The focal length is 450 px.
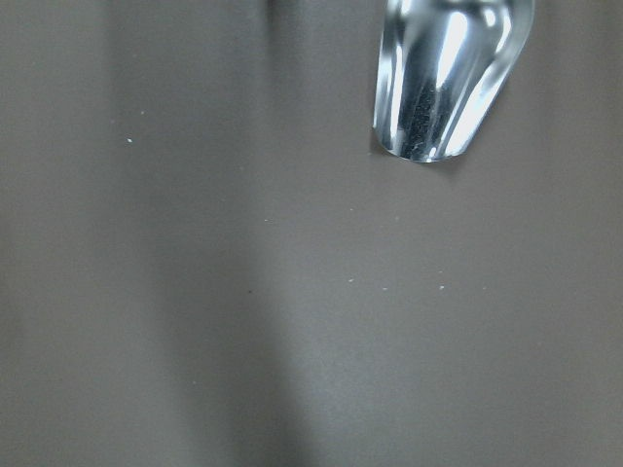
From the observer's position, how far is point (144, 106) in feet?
1.118

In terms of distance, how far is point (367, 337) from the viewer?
13.99 inches

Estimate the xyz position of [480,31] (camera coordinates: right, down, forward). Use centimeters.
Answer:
(11.5, -13.7, 30.8)

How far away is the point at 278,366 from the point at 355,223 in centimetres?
12.9

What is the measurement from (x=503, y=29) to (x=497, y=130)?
7.1 centimetres

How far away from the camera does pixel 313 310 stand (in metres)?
0.354

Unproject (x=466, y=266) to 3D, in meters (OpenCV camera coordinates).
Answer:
(0.120, 0.026, 0.350)

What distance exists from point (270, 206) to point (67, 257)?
6.43 inches

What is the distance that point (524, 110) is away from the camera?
33.9 centimetres

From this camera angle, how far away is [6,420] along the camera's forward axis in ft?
1.191

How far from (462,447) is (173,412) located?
0.235m

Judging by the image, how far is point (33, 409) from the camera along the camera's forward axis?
14.25 inches

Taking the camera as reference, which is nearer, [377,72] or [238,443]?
[377,72]

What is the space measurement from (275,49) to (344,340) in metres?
0.229

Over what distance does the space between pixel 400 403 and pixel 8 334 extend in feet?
1.041

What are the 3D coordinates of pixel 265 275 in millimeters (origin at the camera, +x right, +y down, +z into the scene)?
(-37, 34, 352)

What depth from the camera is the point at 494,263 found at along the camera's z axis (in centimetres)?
34.9

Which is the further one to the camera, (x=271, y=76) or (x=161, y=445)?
(x=161, y=445)

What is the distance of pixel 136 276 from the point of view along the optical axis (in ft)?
1.155

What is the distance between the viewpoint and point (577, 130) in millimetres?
340

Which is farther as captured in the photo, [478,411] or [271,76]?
[478,411]
